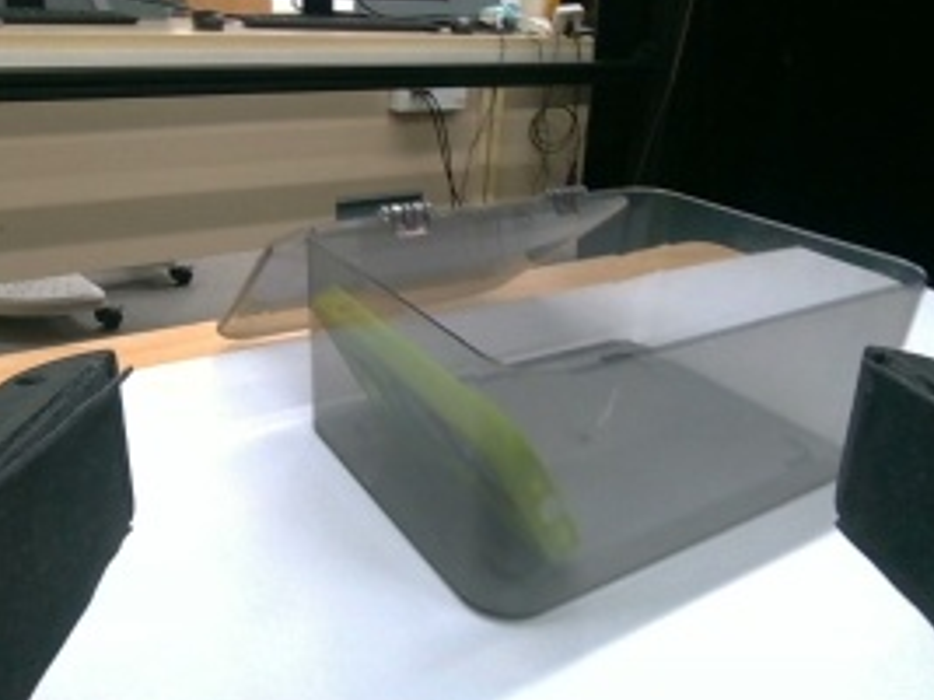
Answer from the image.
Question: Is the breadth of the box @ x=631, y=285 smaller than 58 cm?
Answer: yep

